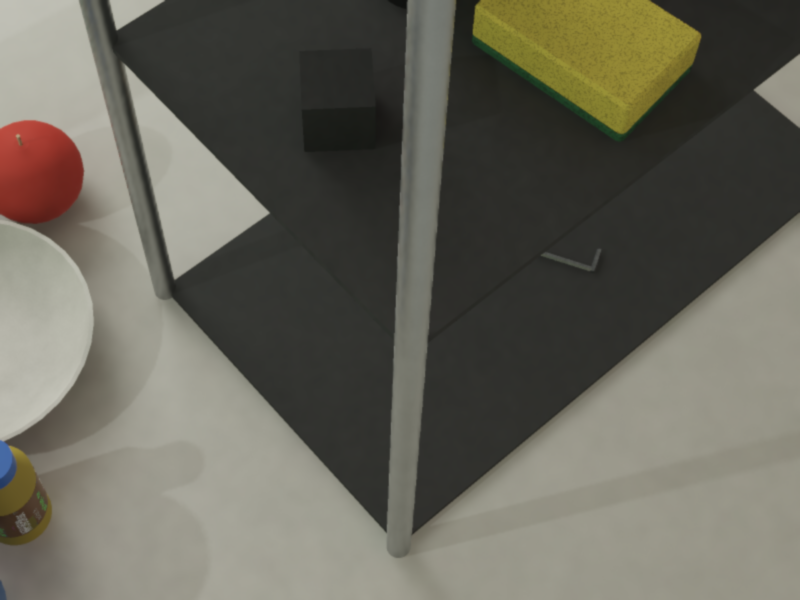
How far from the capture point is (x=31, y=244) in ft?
3.33

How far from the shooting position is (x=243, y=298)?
3.367ft

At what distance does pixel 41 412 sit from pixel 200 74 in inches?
11.43

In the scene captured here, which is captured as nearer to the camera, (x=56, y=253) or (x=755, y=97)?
(x=56, y=253)

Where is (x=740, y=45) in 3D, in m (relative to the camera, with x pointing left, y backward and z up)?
(-0.187, -0.796, 0.140)

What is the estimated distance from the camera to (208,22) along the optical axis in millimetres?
796

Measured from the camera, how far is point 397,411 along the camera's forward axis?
29.34 inches

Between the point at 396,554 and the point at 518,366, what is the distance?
16.1cm

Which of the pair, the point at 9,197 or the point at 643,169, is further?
the point at 9,197

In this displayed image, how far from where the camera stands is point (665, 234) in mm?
1060

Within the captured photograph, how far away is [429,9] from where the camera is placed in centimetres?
46.8

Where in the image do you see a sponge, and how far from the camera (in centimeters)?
(591,54), 75.1 centimeters

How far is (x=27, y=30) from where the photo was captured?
45.09 inches

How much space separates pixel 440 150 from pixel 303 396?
471mm

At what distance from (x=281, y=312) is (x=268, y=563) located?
0.18m

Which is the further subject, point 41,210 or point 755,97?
point 755,97

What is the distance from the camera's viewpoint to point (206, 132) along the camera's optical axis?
76.0cm

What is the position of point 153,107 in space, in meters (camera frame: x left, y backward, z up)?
(0.190, -1.112, 0.148)
